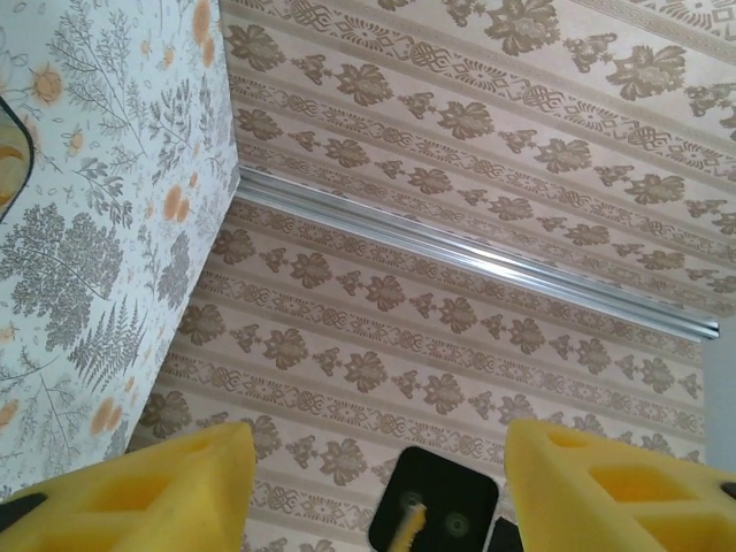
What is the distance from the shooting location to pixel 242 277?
74.2 cm

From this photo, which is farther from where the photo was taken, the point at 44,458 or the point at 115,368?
the point at 115,368

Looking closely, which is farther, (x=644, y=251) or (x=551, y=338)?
(x=551, y=338)

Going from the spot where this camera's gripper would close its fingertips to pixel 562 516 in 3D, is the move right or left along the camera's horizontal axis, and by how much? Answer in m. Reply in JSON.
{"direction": "right", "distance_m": 0.028}

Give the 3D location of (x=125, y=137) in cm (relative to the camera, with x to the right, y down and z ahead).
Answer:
(-19.3, -10.9, 34.8)

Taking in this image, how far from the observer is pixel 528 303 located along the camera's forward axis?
836mm

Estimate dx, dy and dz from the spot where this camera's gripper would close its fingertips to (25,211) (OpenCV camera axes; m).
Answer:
(-0.208, -0.073, 0.170)

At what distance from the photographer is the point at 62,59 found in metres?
0.255

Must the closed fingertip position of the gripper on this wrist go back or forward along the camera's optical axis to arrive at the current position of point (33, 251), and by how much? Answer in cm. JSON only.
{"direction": "forward", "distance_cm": 18.8}

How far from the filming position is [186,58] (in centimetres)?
40.9

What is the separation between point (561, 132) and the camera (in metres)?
0.541

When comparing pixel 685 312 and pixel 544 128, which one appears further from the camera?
pixel 685 312

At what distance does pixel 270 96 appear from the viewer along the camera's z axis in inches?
23.69

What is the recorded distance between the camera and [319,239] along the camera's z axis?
79.4 cm

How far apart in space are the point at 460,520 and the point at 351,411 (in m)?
0.556

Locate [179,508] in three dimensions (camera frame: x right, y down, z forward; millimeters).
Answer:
(-27, 32, 62)

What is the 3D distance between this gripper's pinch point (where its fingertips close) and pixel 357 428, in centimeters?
63.6

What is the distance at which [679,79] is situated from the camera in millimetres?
442

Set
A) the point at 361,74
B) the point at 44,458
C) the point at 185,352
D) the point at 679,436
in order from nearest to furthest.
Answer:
1. the point at 44,458
2. the point at 361,74
3. the point at 185,352
4. the point at 679,436

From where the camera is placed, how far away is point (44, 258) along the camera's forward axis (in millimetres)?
295

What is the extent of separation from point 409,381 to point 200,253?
0.384 m

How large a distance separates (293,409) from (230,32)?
52.0 cm

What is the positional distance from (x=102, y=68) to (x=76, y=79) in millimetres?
28

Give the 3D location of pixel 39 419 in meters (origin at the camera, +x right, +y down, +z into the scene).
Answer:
(-0.261, 0.112, 0.348)

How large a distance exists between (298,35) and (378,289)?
1.376 feet

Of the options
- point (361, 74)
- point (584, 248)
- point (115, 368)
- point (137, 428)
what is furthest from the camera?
point (584, 248)

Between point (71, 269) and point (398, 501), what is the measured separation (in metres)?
0.298
